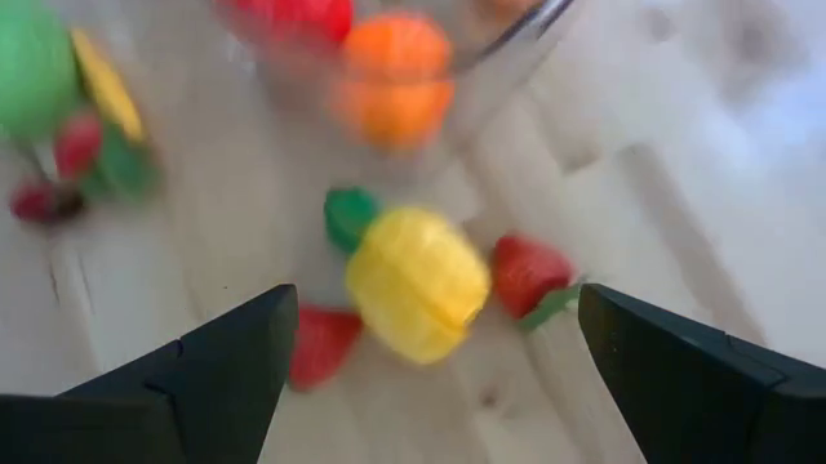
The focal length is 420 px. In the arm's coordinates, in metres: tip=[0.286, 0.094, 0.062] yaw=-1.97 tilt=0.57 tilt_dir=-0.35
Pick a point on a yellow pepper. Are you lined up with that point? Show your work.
Yellow pepper: at (416, 282)
Spot straight below the gripper: (446, 306)
Offset right in the picture: about -0.011 m
Offset up in the picture: about 0.007 m
Picture right, in the arm's axes = (cos(yaw), sin(yaw)) = (cos(-1.97), sin(-1.97)) = (-0.389, -0.921)
Picture up, in the arm's axes = (-sin(yaw), cos(yaw)) = (0.921, -0.389)
Move = offset right * picture right + offset up * picture up = -0.011 * (-0.389, -0.921) + 0.007 * (0.921, -0.389) = (0.011, 0.007) m
New position = tip + move = (0.286, 0.094) + (0.011, 0.007) = (0.297, 0.101) m
Distance to move = sqrt(0.011^2 + 0.007^2) = 0.013 m
Lined up (within 0.02 m)? 0.013 < 0.02, so yes
